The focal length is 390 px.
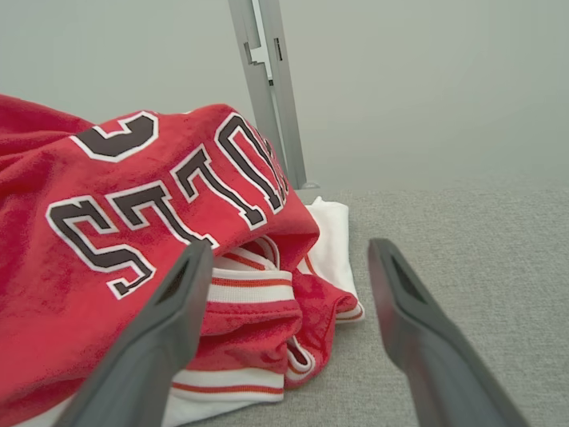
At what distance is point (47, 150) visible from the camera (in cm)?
18.8

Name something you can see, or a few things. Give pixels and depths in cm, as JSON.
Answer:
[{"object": "garment", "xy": [29, 229], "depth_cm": 18.6}]

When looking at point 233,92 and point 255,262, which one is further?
point 233,92

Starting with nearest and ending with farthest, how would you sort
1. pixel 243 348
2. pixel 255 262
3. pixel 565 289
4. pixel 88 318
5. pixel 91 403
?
1. pixel 91 403
2. pixel 88 318
3. pixel 243 348
4. pixel 255 262
5. pixel 565 289

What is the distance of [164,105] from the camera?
740 mm

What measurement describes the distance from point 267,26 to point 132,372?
2.200 feet

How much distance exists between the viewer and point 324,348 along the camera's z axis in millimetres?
223

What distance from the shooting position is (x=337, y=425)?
0.198 meters

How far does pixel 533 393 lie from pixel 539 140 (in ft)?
1.993

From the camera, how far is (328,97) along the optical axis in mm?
690

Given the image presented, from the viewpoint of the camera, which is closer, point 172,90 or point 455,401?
point 455,401

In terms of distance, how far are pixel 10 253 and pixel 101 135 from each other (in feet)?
0.235

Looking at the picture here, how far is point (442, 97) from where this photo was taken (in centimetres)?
66.4

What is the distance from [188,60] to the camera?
701 millimetres

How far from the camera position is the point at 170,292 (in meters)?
0.092

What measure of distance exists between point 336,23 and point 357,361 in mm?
561

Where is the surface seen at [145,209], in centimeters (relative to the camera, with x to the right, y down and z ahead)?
(-7.0, -0.2, 19.9)

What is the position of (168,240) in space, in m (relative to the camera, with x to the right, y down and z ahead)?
(-0.059, 0.014, 0.201)
